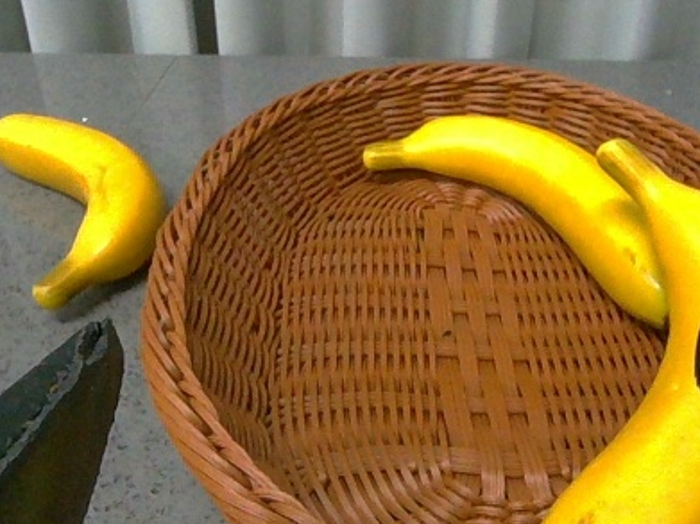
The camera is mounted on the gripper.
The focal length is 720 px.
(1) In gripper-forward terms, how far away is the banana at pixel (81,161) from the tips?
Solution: Around 26.6 cm.
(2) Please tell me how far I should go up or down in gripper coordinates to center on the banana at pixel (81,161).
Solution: Down 12.0 cm.
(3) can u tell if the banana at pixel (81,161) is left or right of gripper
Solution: Left.
